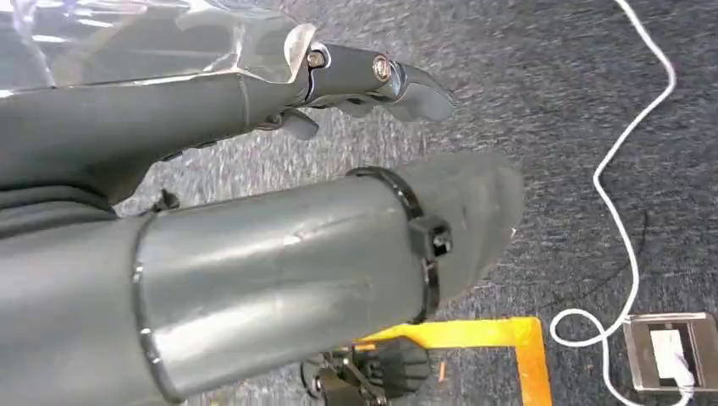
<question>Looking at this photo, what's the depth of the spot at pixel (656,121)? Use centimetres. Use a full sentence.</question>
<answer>From where the picture was taken, the spot at pixel (656,121) is about 59.5 cm away.</answer>
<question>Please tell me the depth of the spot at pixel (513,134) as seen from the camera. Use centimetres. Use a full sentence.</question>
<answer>The depth of the spot at pixel (513,134) is 65.2 cm.</answer>
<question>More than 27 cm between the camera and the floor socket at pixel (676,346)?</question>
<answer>Yep</answer>
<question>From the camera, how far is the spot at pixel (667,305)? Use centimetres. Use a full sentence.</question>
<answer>The camera is separated from the spot at pixel (667,305) by 56.8 cm.</answer>
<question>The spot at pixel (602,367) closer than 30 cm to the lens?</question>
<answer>Nope</answer>
